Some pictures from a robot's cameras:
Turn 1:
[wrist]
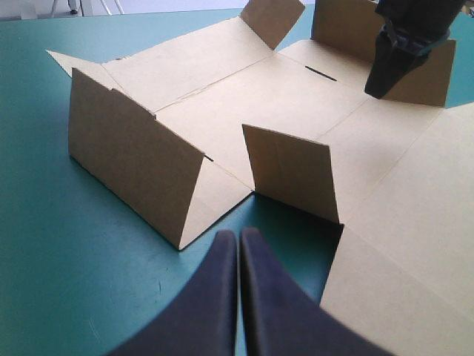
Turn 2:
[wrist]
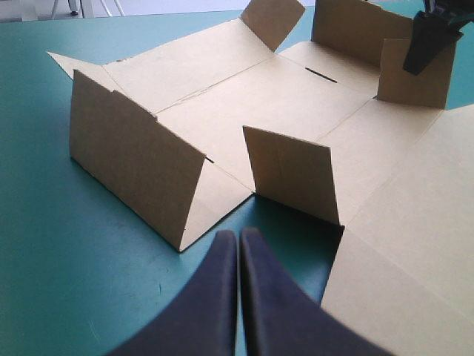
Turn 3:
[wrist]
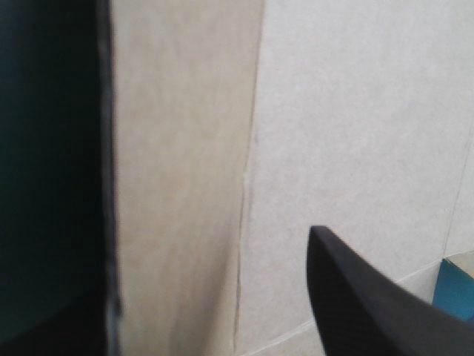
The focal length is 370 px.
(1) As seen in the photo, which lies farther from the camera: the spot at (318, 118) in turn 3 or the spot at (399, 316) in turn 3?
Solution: The spot at (318, 118) in turn 3
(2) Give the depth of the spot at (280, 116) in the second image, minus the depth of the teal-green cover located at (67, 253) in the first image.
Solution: 17.8 centimeters
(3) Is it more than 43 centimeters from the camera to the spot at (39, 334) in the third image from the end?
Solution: Nope
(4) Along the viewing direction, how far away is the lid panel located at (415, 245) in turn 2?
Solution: 34.4 centimeters
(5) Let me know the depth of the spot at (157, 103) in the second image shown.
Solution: 49.2 centimeters
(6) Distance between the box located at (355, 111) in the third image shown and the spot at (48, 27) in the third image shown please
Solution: 13.2 centimeters
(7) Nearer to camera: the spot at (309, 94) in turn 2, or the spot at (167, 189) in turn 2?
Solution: The spot at (167, 189) in turn 2
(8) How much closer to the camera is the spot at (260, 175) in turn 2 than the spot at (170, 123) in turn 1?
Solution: 9.9 centimeters
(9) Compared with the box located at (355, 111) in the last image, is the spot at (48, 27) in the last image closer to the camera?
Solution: Yep
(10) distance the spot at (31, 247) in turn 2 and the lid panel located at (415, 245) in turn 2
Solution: 34.2 centimeters
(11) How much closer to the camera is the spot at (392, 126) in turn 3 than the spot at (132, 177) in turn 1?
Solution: 14.5 centimeters
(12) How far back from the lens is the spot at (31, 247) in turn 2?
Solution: 31.5 centimeters
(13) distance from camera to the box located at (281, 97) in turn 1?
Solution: 52.2 centimeters
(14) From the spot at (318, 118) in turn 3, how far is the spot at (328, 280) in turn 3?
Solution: 8.4 centimeters
